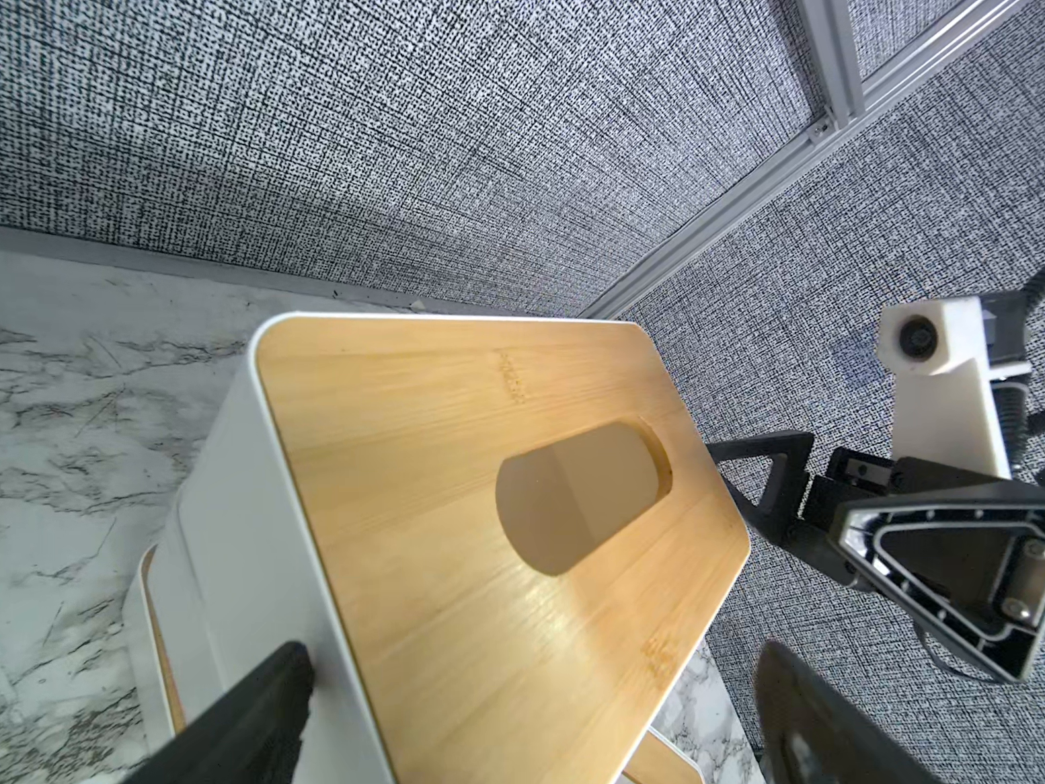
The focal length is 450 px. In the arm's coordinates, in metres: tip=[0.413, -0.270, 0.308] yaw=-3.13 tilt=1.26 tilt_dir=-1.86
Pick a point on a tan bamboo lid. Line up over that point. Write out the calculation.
Tan bamboo lid: at (495, 499)
Where the gripper would land: (498, 670)
Gap right in the picture ≈ -0.004 m
Gap up in the picture ≈ 0.037 m
Picture right, in the arm's axes = (cos(yaw), sin(yaw)) = (cos(-3.13), sin(-3.13)) = (-1.000, -0.012)
Picture up, in the arm's axes = (-sin(yaw), cos(yaw)) = (0.012, -1.000)
Move = gap right × picture right + gap up × picture up = -0.004 × (-1.000, -0.012) + 0.037 × (0.012, -1.000) = (0.004, -0.037) m
New position = tip + move = (0.413, -0.270) + (0.004, -0.037) = (0.417, -0.307) m
Distance to move = √(0.004² + (-0.037)²) = 0.037 m
Lined up before moving (within 0.02 m)? 0.037 ≥ 0.02, so no
